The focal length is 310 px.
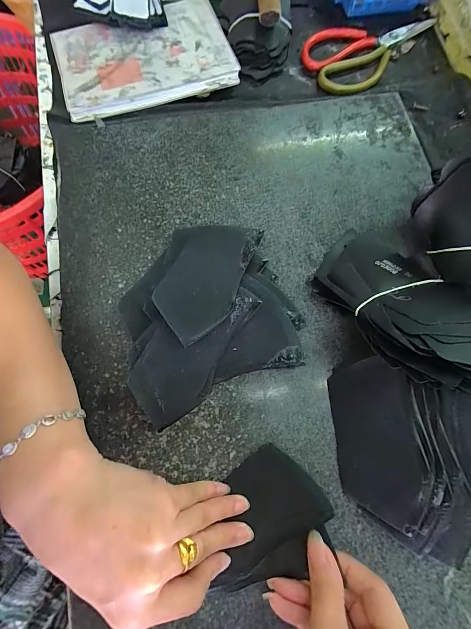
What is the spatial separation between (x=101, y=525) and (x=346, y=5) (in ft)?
2.063

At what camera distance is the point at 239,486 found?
251 mm

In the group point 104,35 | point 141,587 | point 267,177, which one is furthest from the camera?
point 104,35

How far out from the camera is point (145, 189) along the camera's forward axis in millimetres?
327

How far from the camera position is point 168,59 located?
363mm

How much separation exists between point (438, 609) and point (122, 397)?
11.67 inches

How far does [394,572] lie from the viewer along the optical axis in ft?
0.788

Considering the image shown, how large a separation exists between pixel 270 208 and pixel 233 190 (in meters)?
0.045

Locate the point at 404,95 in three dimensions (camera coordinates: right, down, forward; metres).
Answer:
(0.203, -0.263, 0.372)

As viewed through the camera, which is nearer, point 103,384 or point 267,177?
point 103,384

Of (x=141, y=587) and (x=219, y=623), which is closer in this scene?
(x=141, y=587)

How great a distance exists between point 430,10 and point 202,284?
0.490 metres

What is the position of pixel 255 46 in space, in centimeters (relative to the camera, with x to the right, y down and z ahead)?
(2.5, -32.7, 37.9)

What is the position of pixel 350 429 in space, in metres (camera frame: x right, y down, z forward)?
(0.097, 0.097, 0.261)

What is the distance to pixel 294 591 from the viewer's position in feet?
0.711

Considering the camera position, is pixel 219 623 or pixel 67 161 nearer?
pixel 219 623

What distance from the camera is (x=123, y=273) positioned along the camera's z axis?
0.302 meters

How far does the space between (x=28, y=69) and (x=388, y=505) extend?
49.31 inches

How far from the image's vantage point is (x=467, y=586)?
23.8 centimetres

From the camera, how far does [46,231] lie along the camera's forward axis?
0.334 meters

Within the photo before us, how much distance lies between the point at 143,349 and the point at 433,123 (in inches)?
16.82

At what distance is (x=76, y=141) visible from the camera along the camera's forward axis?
0.348 metres

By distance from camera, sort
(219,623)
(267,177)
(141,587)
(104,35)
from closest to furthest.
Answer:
(141,587), (219,623), (267,177), (104,35)
